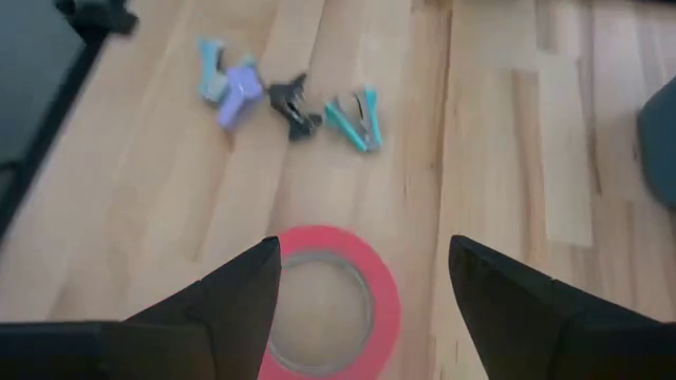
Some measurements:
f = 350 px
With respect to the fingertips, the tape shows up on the left side of the frame.
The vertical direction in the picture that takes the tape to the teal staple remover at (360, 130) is up.
